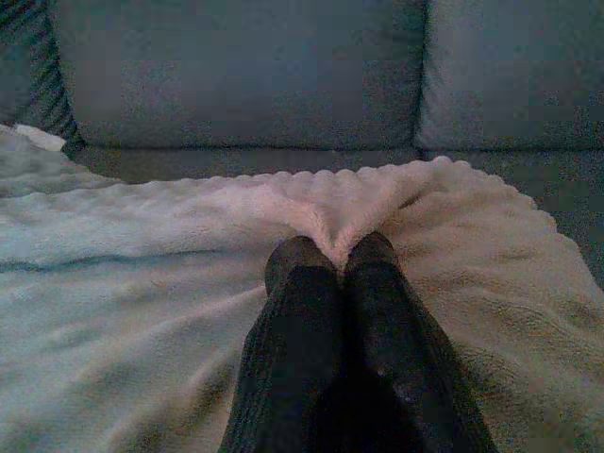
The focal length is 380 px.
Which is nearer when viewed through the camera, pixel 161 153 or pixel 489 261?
pixel 489 261

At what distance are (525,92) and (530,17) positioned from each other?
82 mm

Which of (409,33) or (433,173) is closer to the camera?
(433,173)

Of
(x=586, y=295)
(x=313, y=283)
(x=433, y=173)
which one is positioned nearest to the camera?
(x=313, y=283)

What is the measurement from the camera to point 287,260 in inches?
3.23

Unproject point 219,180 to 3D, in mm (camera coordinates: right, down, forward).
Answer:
(-31, -16, 142)

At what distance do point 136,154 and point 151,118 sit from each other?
0.218 feet

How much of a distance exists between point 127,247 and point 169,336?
36 mm

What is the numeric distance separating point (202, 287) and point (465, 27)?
49.1cm

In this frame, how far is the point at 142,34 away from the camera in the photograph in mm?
517

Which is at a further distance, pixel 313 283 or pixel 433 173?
pixel 433 173

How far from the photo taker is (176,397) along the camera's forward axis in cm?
7.9

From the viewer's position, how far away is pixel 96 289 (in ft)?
0.351

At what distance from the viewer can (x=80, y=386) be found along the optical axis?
3.22 inches

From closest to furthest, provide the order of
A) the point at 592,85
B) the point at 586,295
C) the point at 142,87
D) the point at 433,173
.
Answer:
the point at 586,295 → the point at 433,173 → the point at 592,85 → the point at 142,87

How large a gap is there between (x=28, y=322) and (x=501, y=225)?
145 millimetres

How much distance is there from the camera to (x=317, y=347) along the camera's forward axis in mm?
58

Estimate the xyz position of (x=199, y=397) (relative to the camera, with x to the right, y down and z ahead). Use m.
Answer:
(-0.021, 0.036, 0.078)

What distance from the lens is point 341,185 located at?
0.435 ft

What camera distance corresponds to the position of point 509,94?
18.59 inches

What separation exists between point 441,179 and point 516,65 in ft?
1.350

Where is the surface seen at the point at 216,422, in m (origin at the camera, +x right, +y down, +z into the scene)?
(-0.017, 0.039, 0.074)

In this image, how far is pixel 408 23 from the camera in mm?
478
